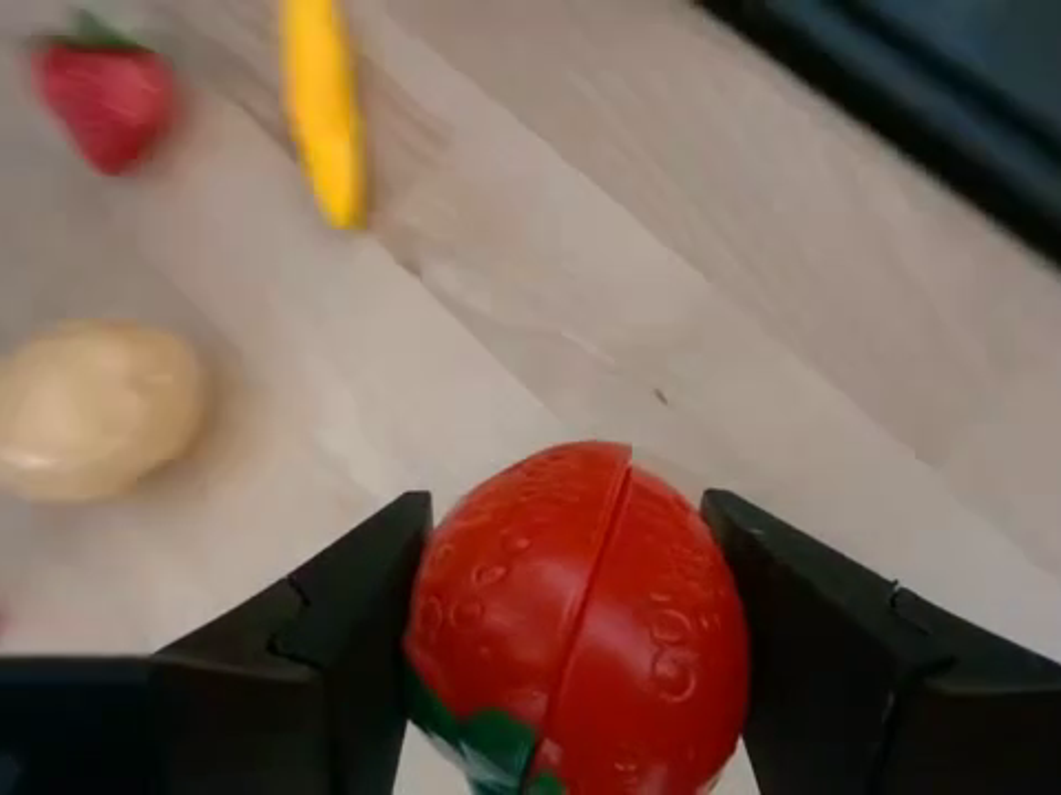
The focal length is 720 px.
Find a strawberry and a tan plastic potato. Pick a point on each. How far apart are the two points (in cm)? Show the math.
Strawberry: at (104, 80), depth ≈ 17.8 cm
Tan plastic potato: at (76, 411), depth ≈ 15.9 cm
Offset in the image plane ≈ 8.3 cm
Depth offset = 17.8 − 15.9 = 1.9 cm
Distance = √(offset in the image plane² + depth offset²) = √(8.3² + 1.9²) = 8.5 cm
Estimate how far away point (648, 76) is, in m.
0.174
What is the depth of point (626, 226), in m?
0.171
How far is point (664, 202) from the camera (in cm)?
16.9
